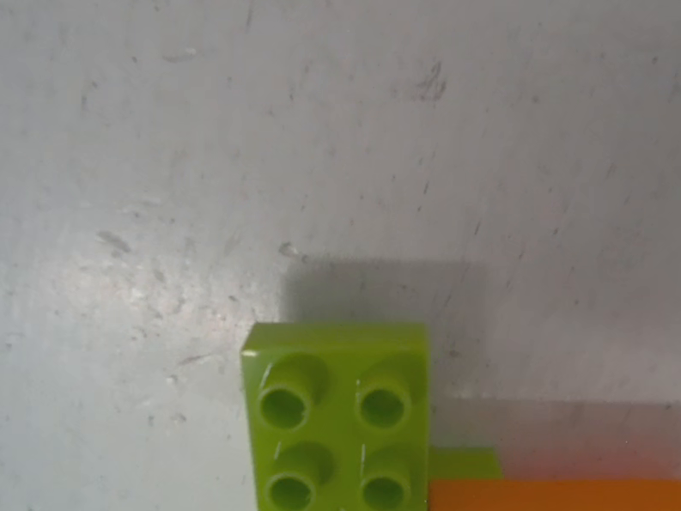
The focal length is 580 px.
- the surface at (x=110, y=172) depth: 10.5 cm.
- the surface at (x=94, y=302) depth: 11.3 cm.
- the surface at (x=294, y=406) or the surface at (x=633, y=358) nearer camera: The surface at (x=294, y=406).
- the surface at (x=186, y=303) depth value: 11.4 cm.
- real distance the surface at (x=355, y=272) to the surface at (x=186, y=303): 3.4 cm.
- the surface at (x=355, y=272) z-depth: 11.2 cm.
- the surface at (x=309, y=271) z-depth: 11.2 cm.
